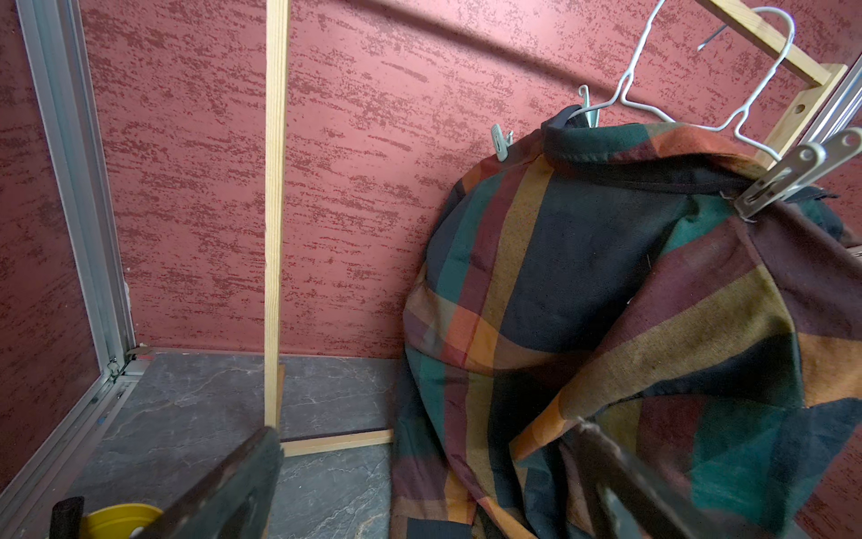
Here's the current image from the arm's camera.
- What is the fingertip distance to the whitish clothespin seen at (764, 192)? Tell me briefly.
- 21.2 cm away.
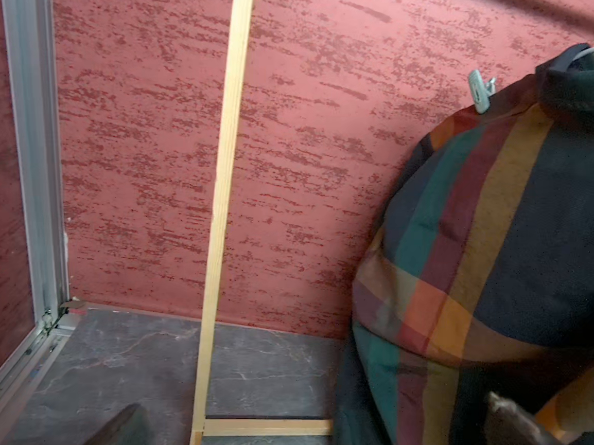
- What is the fingertip distance to the whitish clothespin seen at (482, 90)? Tell me briefly.
- 37.4 cm away.
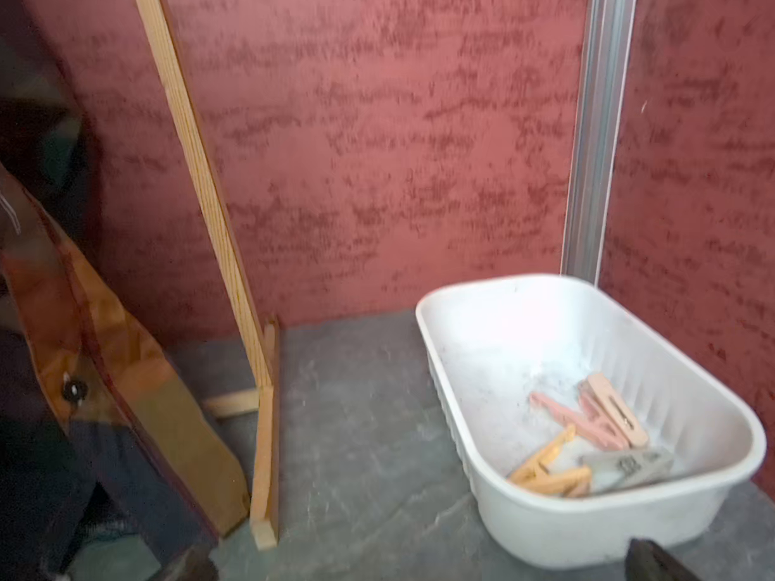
- What is the fingertip distance to the white tray seen at (516, 336)? Tell me briefly.
- 34.9 cm away.
